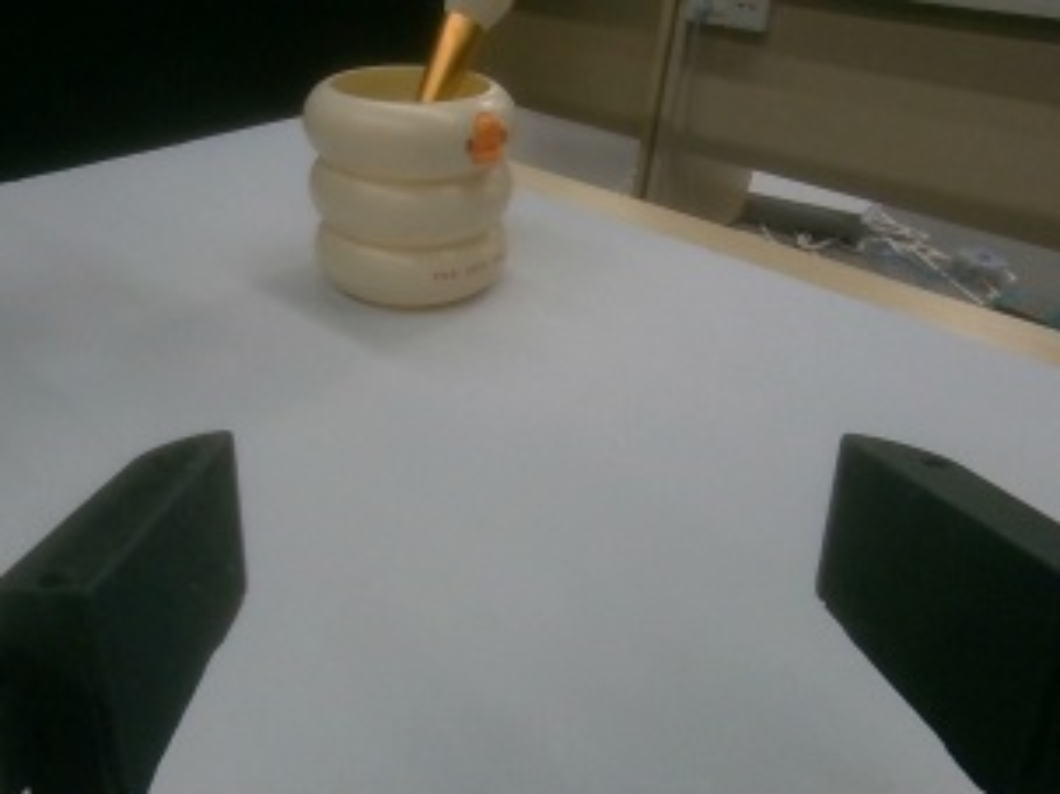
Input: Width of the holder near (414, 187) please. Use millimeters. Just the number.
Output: 98
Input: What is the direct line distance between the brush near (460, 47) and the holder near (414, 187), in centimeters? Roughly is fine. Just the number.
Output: 8
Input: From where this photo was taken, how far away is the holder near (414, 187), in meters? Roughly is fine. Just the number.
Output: 0.35
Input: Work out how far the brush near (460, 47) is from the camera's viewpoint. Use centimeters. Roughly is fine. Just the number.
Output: 37
